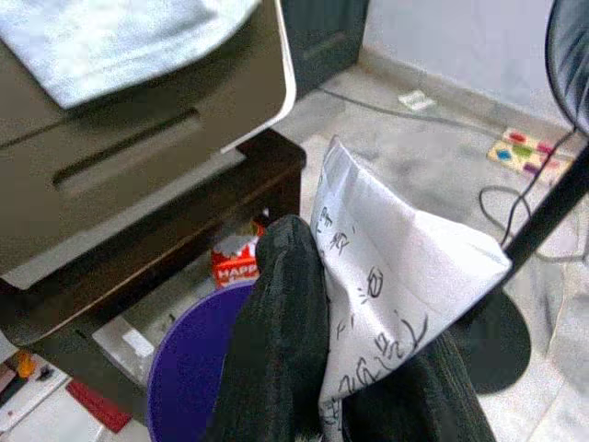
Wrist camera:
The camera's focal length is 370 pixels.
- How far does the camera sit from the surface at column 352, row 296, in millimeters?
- 63 mm
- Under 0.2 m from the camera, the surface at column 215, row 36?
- no
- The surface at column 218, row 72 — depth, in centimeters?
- 32.4 cm
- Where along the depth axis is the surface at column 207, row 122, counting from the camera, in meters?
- 0.340 m
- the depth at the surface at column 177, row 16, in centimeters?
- 24.9 cm
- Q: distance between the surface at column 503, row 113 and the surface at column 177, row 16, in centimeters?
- 126.5 cm
